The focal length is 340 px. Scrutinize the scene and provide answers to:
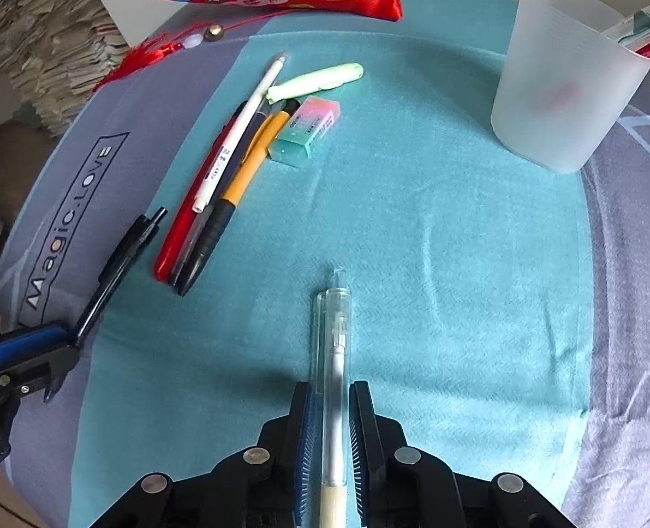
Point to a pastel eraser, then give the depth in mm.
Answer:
[306, 131], 172 mm

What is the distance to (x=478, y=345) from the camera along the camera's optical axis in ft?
0.417

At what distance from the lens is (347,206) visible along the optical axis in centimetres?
16.2

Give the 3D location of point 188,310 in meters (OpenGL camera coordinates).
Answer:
(-0.066, -0.021, -0.152)

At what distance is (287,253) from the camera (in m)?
0.156

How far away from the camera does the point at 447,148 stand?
170mm

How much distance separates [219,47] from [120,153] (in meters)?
0.130

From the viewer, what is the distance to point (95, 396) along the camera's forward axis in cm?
14.1

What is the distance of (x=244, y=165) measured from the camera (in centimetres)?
17.3

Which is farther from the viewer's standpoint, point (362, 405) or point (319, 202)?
point (319, 202)

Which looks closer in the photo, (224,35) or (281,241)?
(281,241)

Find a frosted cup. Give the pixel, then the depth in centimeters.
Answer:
(560, 90), 11.1 centimeters

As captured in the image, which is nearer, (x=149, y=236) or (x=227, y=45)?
(x=149, y=236)

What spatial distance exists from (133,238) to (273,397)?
0.385ft

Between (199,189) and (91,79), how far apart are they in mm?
1146

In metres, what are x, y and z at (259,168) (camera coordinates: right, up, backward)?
(-0.036, 0.053, -0.180)

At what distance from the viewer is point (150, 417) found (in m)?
0.133

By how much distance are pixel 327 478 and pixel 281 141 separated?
16.3 cm

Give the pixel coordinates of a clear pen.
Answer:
(334, 346)

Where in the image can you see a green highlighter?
(320, 79)

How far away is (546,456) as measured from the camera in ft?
0.335
